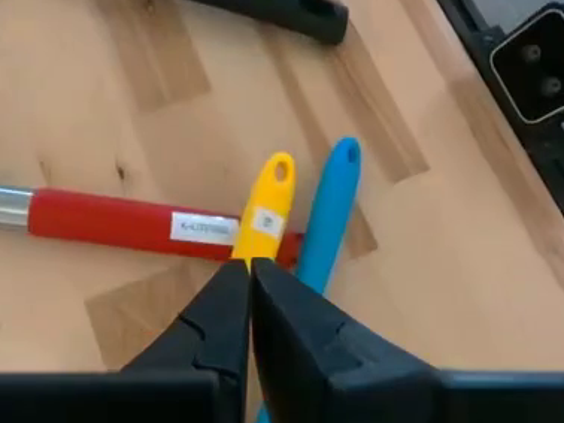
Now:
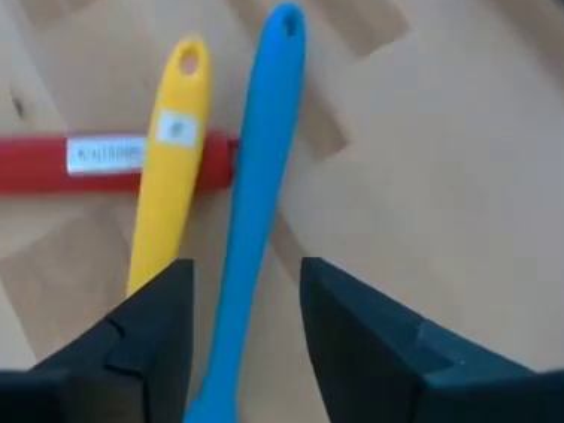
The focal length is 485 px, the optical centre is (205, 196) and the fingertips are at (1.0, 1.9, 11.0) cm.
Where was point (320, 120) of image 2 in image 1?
[358, 226]
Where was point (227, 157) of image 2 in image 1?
[294, 246]
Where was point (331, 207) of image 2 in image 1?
[361, 295]
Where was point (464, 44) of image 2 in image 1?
[466, 188]
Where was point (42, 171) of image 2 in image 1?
[148, 233]
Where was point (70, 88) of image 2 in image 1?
[166, 166]
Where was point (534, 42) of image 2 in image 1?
[512, 196]
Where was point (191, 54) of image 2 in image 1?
[282, 166]
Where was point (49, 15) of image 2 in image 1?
[154, 103]
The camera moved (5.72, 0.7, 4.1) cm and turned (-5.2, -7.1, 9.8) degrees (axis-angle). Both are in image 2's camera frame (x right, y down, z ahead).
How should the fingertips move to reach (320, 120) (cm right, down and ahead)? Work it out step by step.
In image 1: (358, 226)
Lens distortion: small
With the camera's turn undone = (358, 226) rotated by (5.2, 7.1, -9.8) degrees = (426, 149)
Shift in x = 426 - 320 = 106 px
Pixels from centre = 426 - 205 = 221 px
Depth = (focal length * move right - pixels from centre * move ahead) / shift = (485 * 5.72 - 221 * 4.1) / 106 = (2774.2 - 906.1) / 106 = 1868.1 / 106 = 17.6 cm
Right of the camera = (x - centre x) * depth / focal length = (320 - 205) * 17.6 / 485 = 4.2 cm
Down from the camera = (y - centre y) * depth / focal length = (120 - 196) * 17.6 / 485 = -2.8 cm
Offset = (right, down, depth) - fingertips = (4.2, -2.8, 17.6) - (1.0, 1.9, 11.0) = (3.2, -4.7, 6.6) cm
Between the fingers? no
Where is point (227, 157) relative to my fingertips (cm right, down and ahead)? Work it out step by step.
In image 1: (294, 246)
Lens distortion: small
With the camera's turn undone = (294, 246) rotated by (5.2, 7.1, -9.8) degrees = (361, 181)
Shift in x = 361 - 227 = 134 px
Pixels from centre = 361 - 205 = 156 px
Depth = (focal length * move right - pixels from centre * move ahead) / shift = (485 * 5.72 - 156 * 4.1) / 134 = (2774.2 - 639.6) / 134 = 2134.6 / 134 = 15.9 cm
Right of the camera = (x - centre x) * depth / focal length = (227 - 205) * 15.9 / 485 = 0.7 cm
Down from the camera = (y - centre y) * depth / focal length = (157 - 196) * 15.9 / 485 = -1.3 cm
Offset = (right, down, depth) - fingertips = (0.7, -1.3, 15.9) - (1.0, 1.9, 11.0) = (-0.3, -3.2, 4.9) cm
Between the fingers? no
